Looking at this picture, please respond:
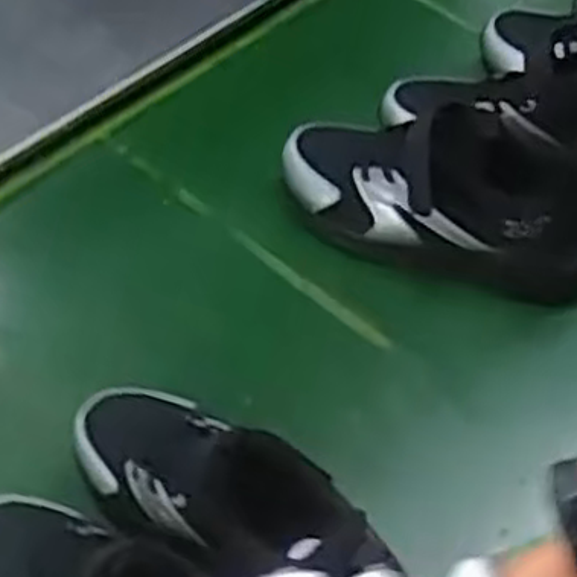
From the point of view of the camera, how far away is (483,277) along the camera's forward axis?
751 millimetres

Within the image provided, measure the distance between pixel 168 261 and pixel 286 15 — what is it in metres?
0.289

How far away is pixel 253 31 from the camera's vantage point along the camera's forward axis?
3.118 feet

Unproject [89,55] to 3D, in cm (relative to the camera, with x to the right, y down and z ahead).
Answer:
(-17.1, -20.2, 94.0)

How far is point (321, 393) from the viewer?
0.729m

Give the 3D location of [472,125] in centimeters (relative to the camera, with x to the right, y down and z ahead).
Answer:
(12.7, -11.3, 71.4)

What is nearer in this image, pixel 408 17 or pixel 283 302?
pixel 283 302

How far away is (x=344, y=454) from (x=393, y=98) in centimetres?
30.6

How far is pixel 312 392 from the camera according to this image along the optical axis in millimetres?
729

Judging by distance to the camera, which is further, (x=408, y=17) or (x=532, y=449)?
(x=408, y=17)

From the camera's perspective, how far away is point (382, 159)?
766 mm

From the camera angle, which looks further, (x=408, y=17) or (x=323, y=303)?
(x=408, y=17)

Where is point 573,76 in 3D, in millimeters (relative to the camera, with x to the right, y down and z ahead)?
(217, -162, 782)

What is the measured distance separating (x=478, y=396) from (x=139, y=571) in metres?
0.280

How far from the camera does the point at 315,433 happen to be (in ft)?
2.357

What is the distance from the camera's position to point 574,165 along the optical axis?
70.3 centimetres

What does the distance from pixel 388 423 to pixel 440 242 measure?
0.140 meters

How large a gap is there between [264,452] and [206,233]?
0.277 metres

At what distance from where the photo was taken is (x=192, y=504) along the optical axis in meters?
0.594

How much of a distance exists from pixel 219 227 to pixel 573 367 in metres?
0.296

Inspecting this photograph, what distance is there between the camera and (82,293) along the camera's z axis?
2.673 feet

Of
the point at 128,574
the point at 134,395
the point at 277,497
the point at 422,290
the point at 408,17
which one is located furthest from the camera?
the point at 408,17

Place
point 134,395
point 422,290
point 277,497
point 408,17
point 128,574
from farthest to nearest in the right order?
point 408,17 → point 422,290 → point 134,395 → point 277,497 → point 128,574
